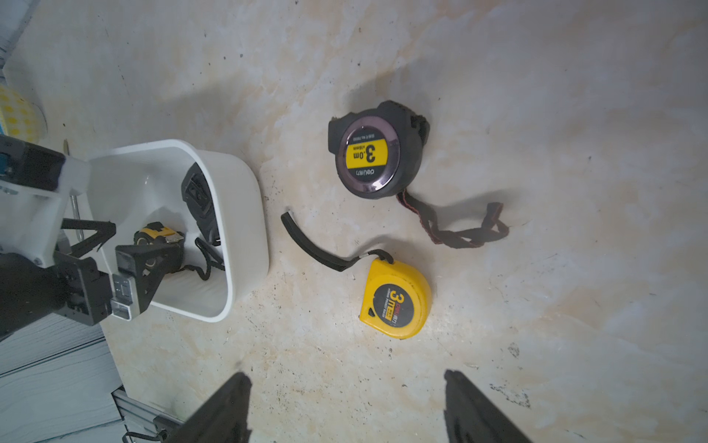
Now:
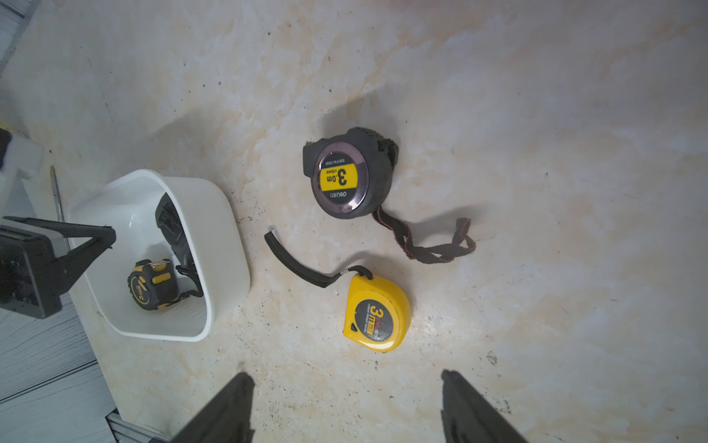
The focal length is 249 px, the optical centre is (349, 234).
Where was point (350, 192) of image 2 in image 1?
[379, 169]
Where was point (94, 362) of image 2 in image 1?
[102, 339]
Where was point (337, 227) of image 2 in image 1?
[358, 210]
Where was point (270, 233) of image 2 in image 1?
[287, 213]
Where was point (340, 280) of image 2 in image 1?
[358, 263]
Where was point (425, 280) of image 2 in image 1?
[449, 267]
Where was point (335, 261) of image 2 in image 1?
[353, 244]
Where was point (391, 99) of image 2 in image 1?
[424, 75]
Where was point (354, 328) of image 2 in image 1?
[372, 313]
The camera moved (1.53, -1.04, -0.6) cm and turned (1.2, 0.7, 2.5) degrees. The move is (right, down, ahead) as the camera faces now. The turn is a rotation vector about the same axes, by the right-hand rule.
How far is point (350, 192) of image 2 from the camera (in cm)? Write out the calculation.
Match in image 1: (379, 169)
Lens distortion: small
Without the rotation = (379, 169) rotated by (-1.2, -0.7, -2.5) degrees = (373, 173)
Shift in x = 373 - 350 = 23 px
Pixels from centre = 373 - 349 = 24 px
Depth = (focal length × move right - pixels from centre × move ahead) / shift = (249 × 1.53 - 24 × (-0.6)) / 23 = (380.97 - (-14.4)) / 23 = 395.37 / 23 = 17.2 cm
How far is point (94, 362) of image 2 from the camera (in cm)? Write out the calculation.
Match in image 1: (102, 339)
Lens distortion: small, but non-square pixels can throw off triangulation
Estimated depth ≈ 59.4 cm
